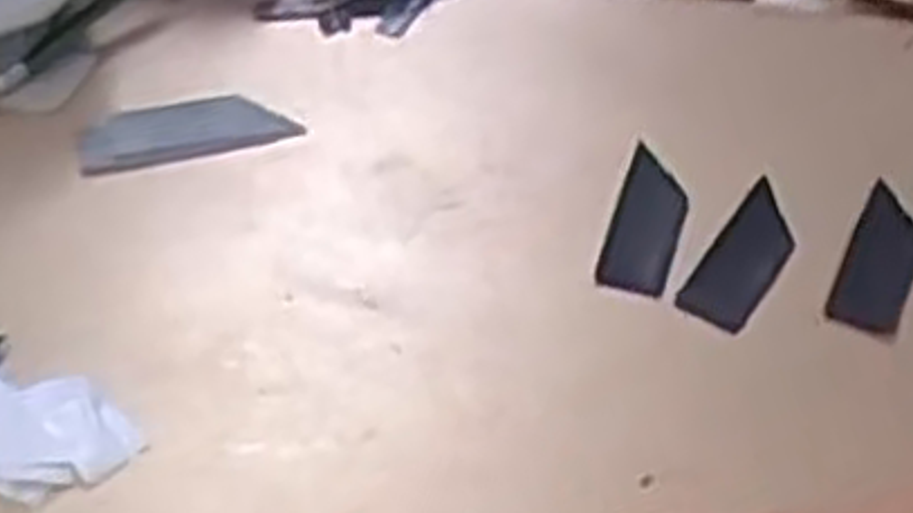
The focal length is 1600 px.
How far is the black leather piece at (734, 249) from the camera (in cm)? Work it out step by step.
Edge pixels: (767, 177), (676, 307)
True size ≈ 5.3 cm
Size in pixels = sqrt((767 - 676)^2 + (307 - 177)^2) = 159 px
Depth = focal length * true size / size in pixels = 1600 * 5.3 / 159 = 53.3 cm
